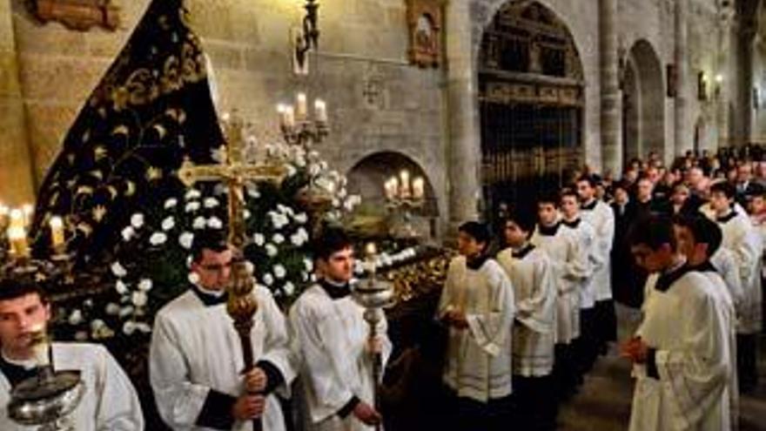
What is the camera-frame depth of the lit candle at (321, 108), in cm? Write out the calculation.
Edge pixels: (319, 98), (321, 122)
True span across the line of sight ≈ 17.5 cm
Span in pixels = √((321 − 319)² + (122 − 98)²) = 24 px
Focal length ≈ 680 px
Depth = focal length × true span / span in pixels = 680 × 17.5 / 24 = 495.8 cm
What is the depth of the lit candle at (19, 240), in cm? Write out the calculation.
Edge pixels: (15, 226), (20, 257)
True span across the line of sight ≈ 14.0 cm
Span in pixels = √((20 − 15)² + (257 − 226)²) = 31 px
Depth = focal length × true span / span in pixels = 680 × 14.0 / 31 = 307.1 cm
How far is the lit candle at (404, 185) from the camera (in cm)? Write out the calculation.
Edge pixels: (403, 169), (405, 198)
True span across the line of sight ≈ 25.4 cm
Span in pixels = √((405 − 403)² + (198 − 169)²) = 29 px
Depth = focal length × true span / span in pixels = 680 × 25.4 / 29 = 595.6 cm
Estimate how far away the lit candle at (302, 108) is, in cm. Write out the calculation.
Edge pixels: (301, 92), (302, 120)
True span across the line of sight ≈ 20.5 cm
Span in pixels = √((302 − 301)² + (120 − 92)²) = 28 px
Depth = focal length × true span / span in pixels = 680 × 20.5 / 28 = 497.9 cm
